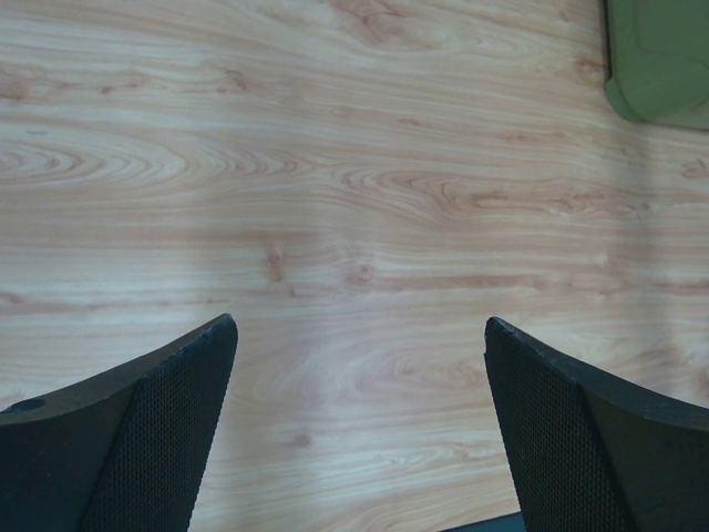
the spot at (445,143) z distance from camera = 48.9 cm.
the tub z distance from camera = 50.4 cm.
